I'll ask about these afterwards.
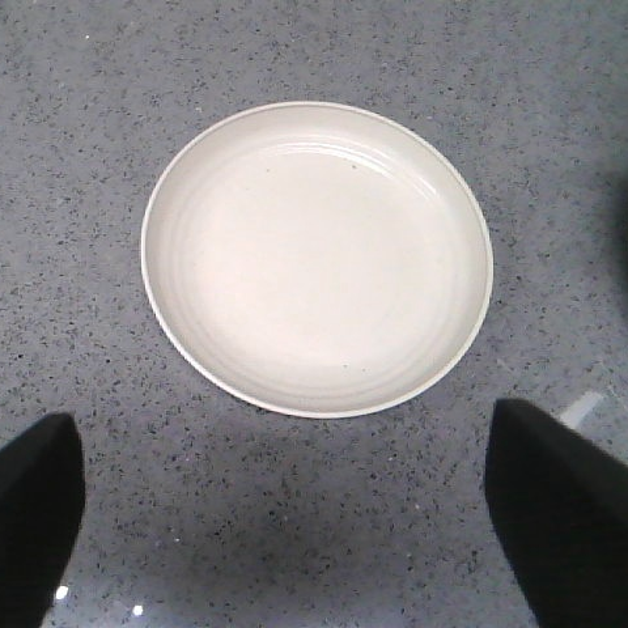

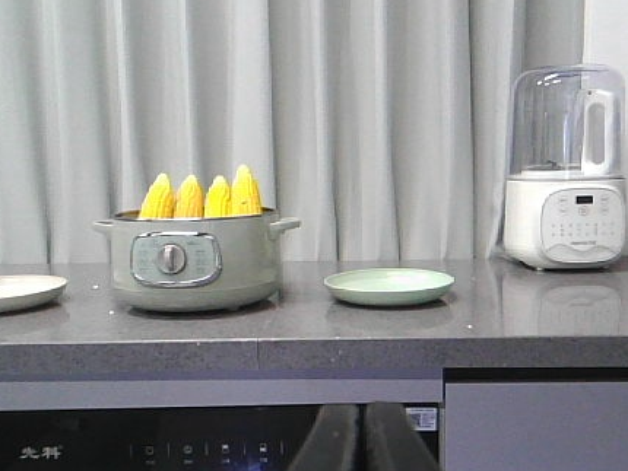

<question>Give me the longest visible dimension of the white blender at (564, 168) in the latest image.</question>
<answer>It comes to about 36.0cm.</answer>
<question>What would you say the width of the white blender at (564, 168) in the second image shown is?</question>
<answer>21.4cm or so.</answer>
